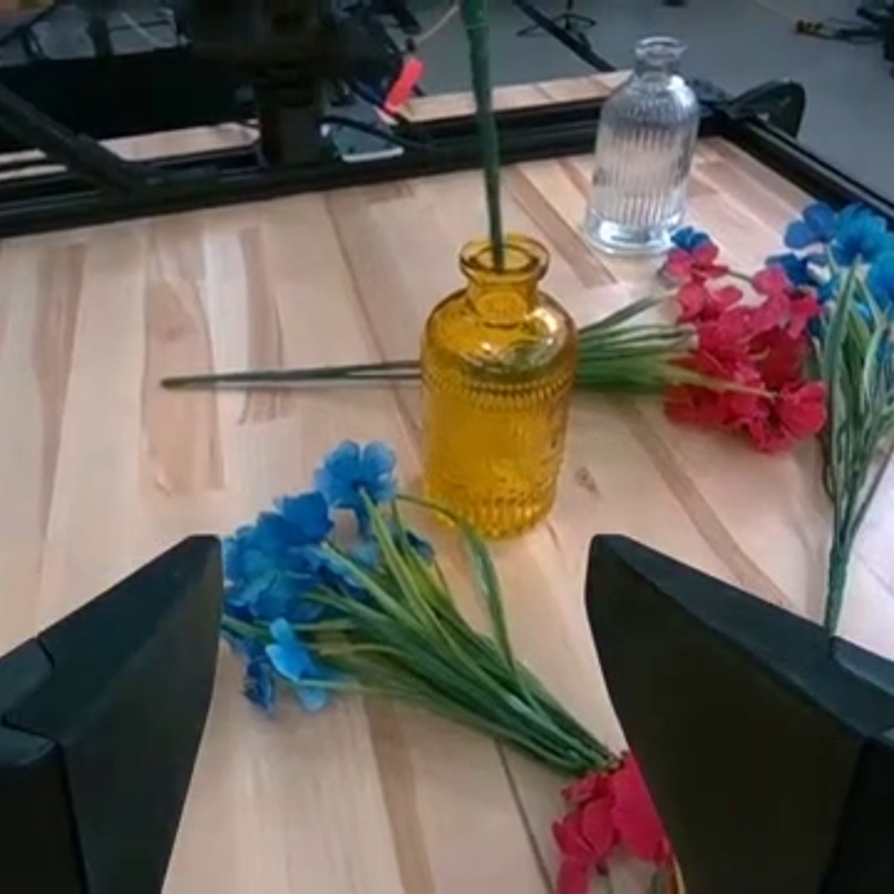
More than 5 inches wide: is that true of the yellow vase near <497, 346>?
no
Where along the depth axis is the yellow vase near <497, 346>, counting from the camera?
12.3 inches
